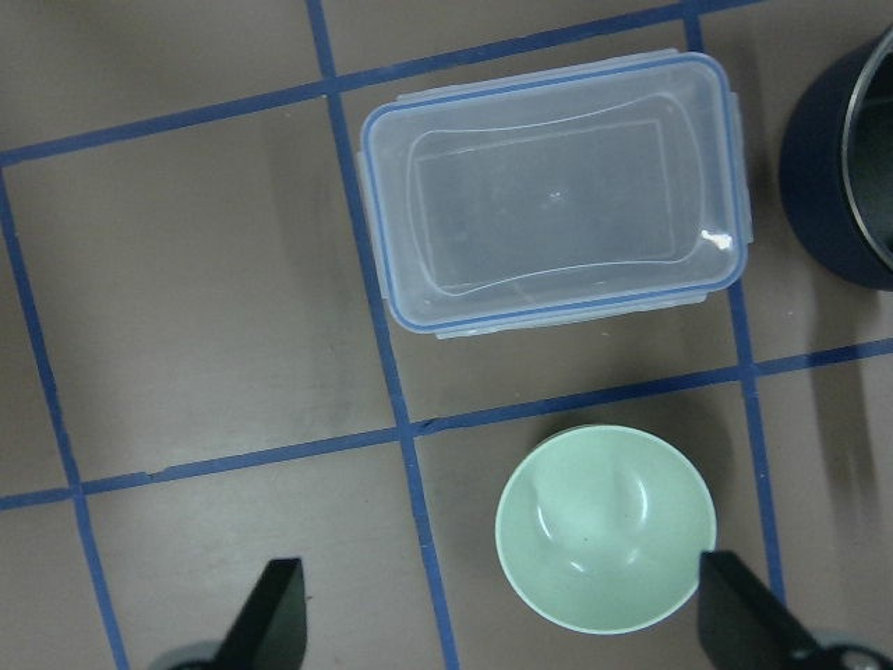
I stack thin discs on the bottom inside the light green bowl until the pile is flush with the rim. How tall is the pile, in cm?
5.0 centimetres.
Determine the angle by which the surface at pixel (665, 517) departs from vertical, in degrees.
32 degrees.
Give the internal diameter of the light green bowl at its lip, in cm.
12.9 centimetres.
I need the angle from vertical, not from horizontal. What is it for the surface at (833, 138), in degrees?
1 degree.
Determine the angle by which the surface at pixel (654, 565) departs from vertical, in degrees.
27 degrees.
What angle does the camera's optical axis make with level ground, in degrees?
83 degrees.
